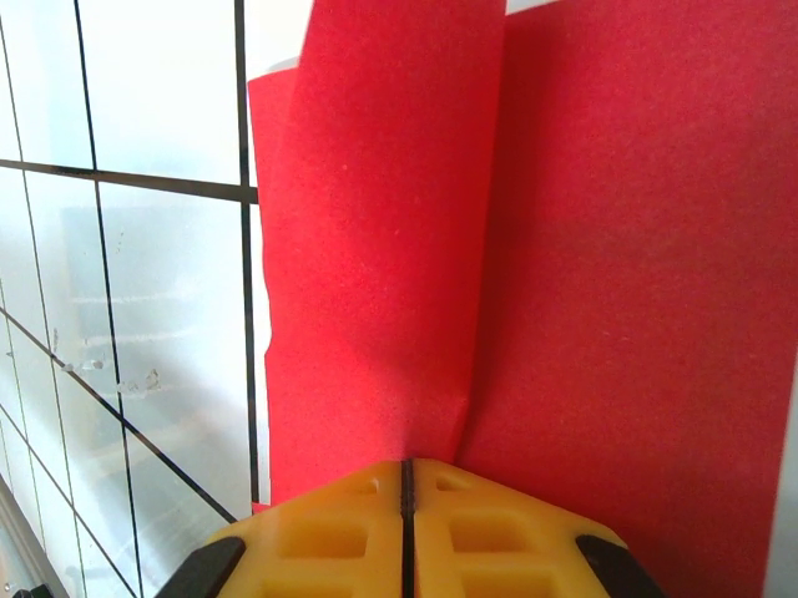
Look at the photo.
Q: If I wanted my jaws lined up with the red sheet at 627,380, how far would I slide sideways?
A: 28 mm right, approximately.
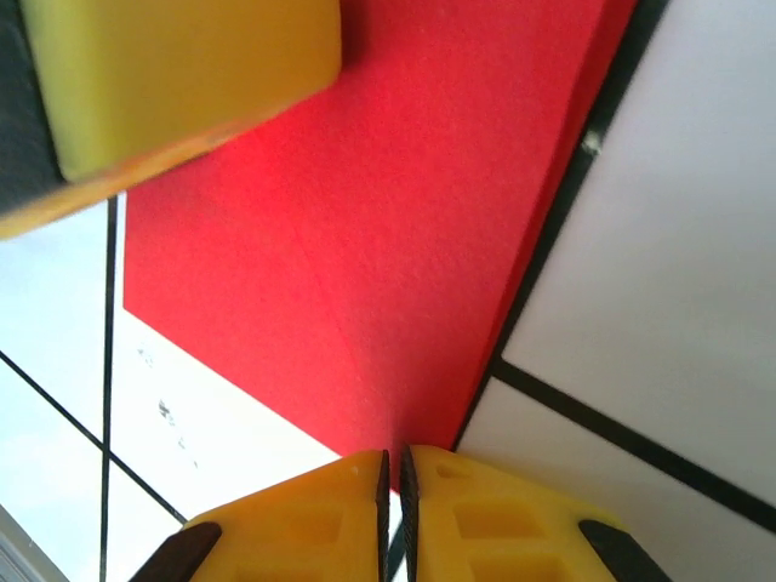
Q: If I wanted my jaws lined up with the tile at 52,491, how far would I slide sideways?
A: 137 mm left, approximately.
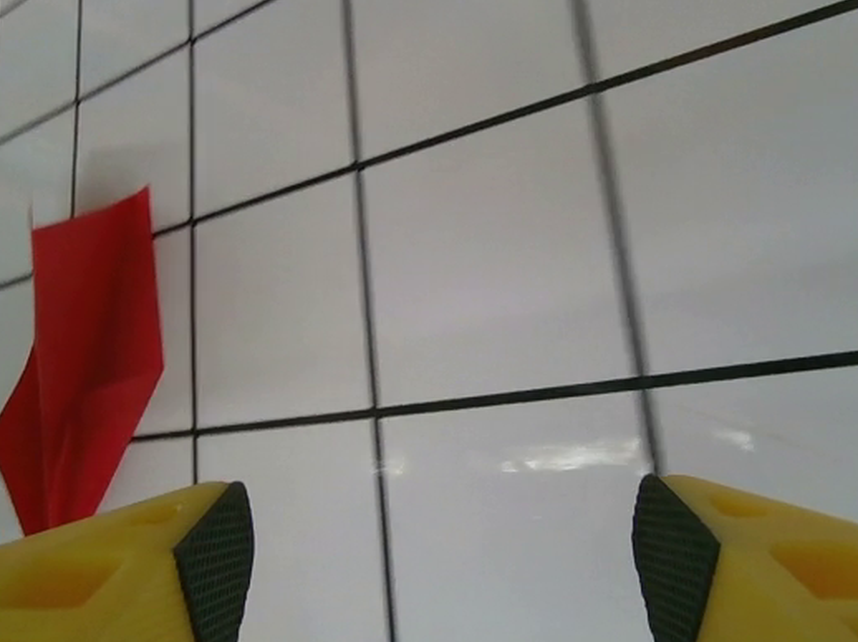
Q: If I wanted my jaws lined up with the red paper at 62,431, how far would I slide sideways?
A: 176 mm left, approximately.
